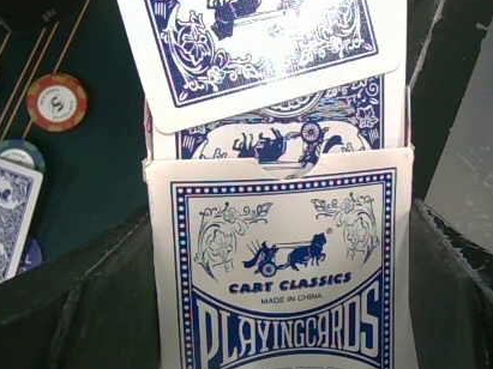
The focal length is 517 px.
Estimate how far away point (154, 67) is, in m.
0.115
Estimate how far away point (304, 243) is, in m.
0.123
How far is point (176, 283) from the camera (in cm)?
8.6
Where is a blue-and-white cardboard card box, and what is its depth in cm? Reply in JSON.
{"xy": [282, 308], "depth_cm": 12.4}
